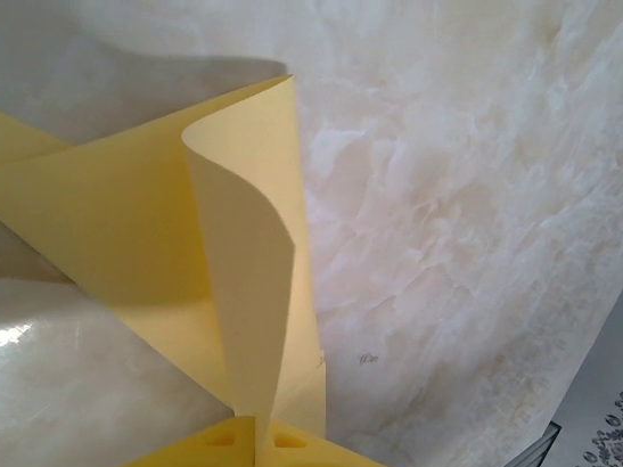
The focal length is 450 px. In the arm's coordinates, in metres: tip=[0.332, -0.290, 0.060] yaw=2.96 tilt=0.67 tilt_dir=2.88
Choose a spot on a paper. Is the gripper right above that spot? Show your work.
Paper: pixel (172, 216)
Where the gripper would land: (158, 340)
Gap right in the picture ≈ 0.007 m
Gap up in the picture ≈ 0.036 m
Picture right, in the arm's axes = (cos(yaw), sin(yaw)) = (cos(2.96), sin(2.96)) = (-0.984, 0.181)
Picture up, in the arm's axes = (-sin(yaw), cos(yaw)) = (-0.181, -0.984)
Move = gap right × picture right + gap up × picture up = 0.007 × (-0.984, 0.181) + 0.036 × (-0.181, -0.984) = (-0.013, -0.034) m
Target = tip + move = (0.332, -0.290) + (-0.013, -0.034) = (0.319, -0.324) m
Length of the move = √((-0.013)² + (-0.034)²) = 0.036 m
Lined up (within 0.02 m)? 0.036 ≥ 0.02, so no
